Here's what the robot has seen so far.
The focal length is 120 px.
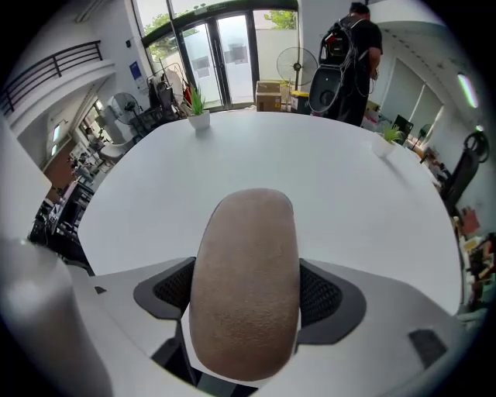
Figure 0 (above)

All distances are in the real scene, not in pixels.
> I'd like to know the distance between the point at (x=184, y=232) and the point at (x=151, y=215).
3.5 inches.
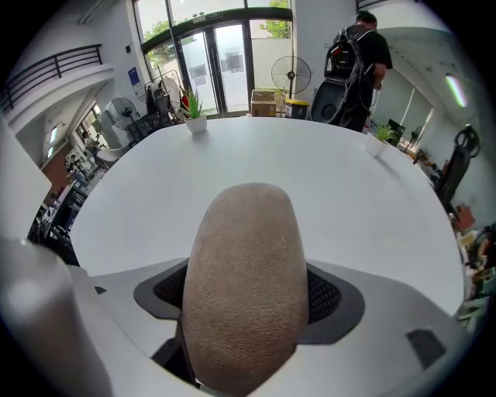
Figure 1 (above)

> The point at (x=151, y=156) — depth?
12.2 inches.
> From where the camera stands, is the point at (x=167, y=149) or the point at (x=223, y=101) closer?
The point at (x=167, y=149).
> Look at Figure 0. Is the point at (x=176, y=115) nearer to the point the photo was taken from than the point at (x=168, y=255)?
Nope.
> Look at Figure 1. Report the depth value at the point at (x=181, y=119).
89.0 inches.
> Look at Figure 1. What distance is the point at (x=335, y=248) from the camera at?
4.6 inches.
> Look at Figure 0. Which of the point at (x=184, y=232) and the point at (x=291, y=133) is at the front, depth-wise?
The point at (x=184, y=232).
